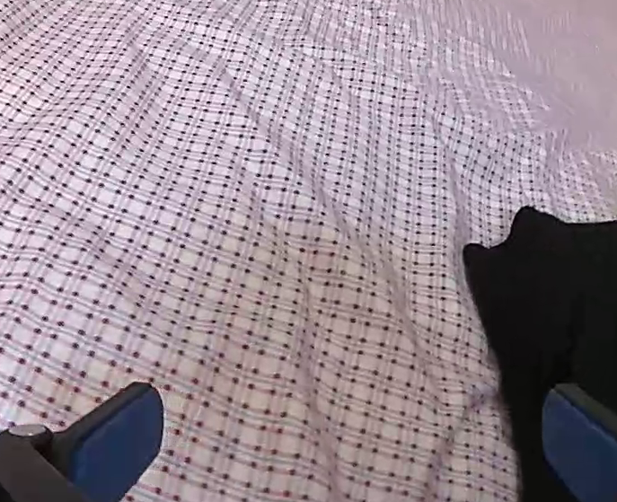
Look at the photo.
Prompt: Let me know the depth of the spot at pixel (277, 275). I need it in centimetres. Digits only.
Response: 26.9

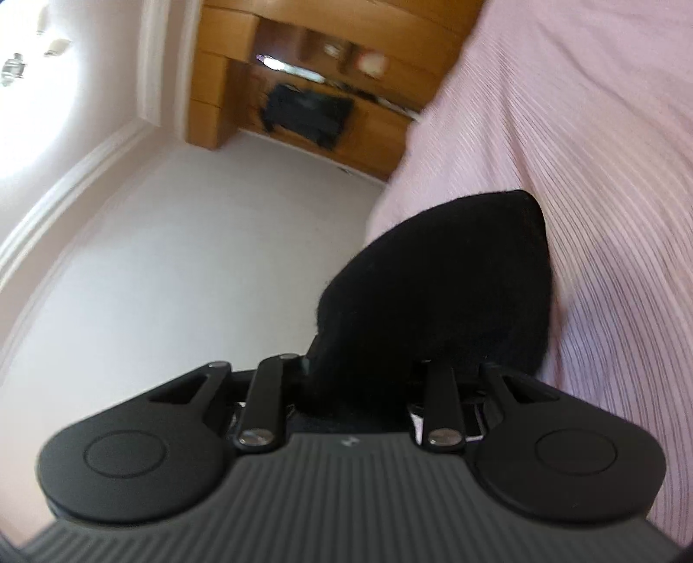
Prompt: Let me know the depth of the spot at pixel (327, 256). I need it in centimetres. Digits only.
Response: 289.5

